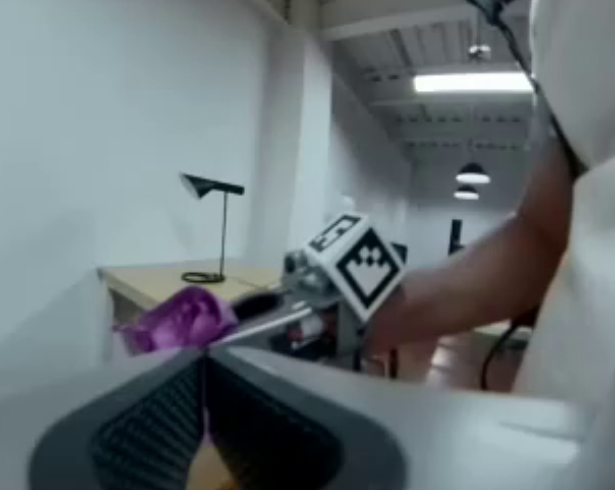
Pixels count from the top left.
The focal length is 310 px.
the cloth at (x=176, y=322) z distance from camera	0.25m
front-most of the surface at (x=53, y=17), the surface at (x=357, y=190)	the surface at (x=53, y=17)
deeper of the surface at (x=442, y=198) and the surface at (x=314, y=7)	the surface at (x=442, y=198)
